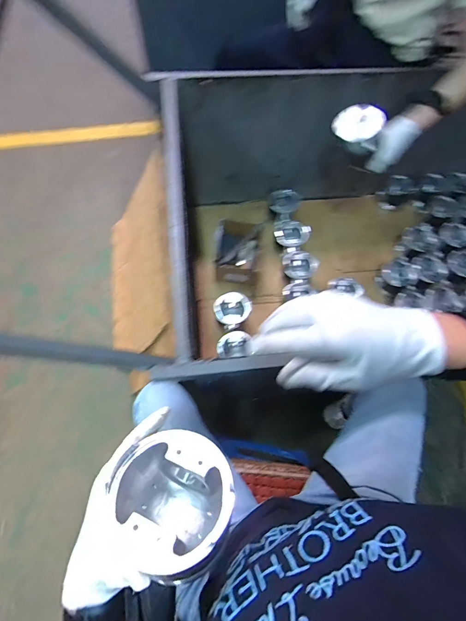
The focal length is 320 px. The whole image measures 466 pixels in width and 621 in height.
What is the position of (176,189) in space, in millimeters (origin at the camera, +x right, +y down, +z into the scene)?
(-113, -242, 642)

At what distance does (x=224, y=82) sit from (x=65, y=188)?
806mm

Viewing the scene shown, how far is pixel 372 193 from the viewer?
1139 mm

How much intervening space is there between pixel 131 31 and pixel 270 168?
0.644 metres

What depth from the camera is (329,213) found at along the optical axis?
1.149 meters

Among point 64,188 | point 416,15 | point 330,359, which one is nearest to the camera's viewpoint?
point 330,359

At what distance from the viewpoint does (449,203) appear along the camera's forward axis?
1.132 m

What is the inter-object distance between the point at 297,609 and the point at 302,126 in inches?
41.38

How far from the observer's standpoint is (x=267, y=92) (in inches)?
36.04

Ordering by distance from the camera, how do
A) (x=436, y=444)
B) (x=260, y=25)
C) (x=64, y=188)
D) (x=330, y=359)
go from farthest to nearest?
(x=64, y=188) → (x=436, y=444) → (x=260, y=25) → (x=330, y=359)

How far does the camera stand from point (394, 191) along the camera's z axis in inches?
45.26

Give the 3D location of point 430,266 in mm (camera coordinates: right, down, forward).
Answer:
(633, -141, 1025)

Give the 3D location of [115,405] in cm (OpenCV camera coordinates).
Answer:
(-42.6, 34.5, 115.8)

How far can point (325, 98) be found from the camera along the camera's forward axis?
0.849 metres

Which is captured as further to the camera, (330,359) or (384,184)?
(384,184)

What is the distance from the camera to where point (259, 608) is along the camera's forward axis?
0.236 m

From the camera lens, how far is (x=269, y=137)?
1013 mm

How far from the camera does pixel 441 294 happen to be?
39.38 inches

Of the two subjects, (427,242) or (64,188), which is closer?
(427,242)

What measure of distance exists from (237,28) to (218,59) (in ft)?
0.363

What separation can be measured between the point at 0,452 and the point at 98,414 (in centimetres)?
31.8

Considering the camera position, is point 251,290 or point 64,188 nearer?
point 251,290

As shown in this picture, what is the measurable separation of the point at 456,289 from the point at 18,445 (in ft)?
4.902
